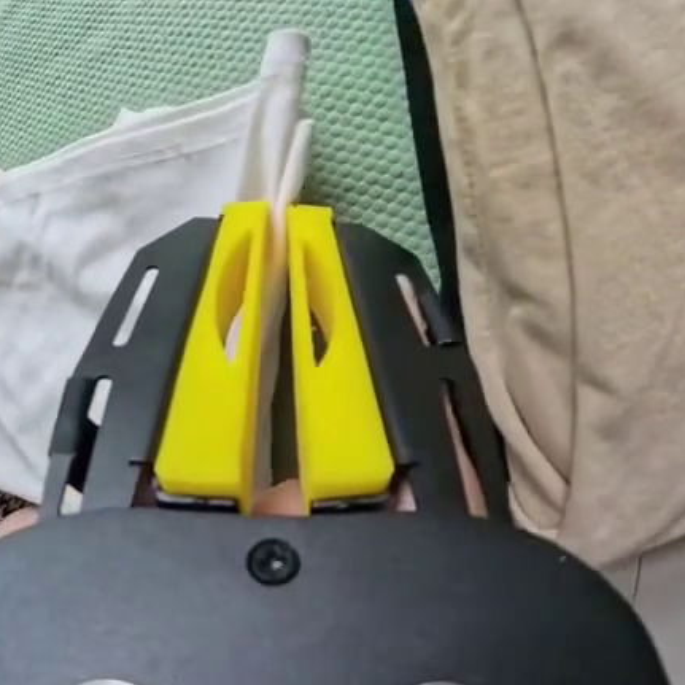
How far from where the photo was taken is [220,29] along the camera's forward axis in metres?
0.234

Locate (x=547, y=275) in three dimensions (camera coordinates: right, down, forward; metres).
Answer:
(0.071, -0.020, 0.145)

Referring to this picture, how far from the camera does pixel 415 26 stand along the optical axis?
6.93 inches

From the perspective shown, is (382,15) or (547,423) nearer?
(547,423)

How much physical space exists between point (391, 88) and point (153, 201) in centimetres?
17.4

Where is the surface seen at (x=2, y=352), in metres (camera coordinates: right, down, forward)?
(-0.326, 0.028, 0.360)

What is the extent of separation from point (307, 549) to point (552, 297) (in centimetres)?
12.5

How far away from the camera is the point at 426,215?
0.755ft

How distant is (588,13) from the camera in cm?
10.5

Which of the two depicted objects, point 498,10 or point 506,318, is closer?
point 498,10

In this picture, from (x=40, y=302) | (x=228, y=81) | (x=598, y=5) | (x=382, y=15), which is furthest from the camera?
(x=40, y=302)

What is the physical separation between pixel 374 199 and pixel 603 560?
0.692 feet

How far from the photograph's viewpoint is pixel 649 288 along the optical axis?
0.129 meters

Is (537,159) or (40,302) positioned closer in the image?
(537,159)

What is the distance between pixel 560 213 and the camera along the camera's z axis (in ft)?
0.443

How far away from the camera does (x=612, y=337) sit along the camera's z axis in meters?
0.137

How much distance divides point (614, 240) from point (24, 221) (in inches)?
16.29

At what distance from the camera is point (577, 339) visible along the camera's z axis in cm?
14.3

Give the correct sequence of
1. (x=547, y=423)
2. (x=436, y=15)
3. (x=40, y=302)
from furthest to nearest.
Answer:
(x=40, y=302) > (x=547, y=423) > (x=436, y=15)

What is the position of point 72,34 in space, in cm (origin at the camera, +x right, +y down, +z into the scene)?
(-22.6, -24.5, 26.3)

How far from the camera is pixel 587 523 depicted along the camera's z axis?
0.164 m

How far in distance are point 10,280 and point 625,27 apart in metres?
0.463

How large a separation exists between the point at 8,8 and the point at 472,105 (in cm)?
45.8
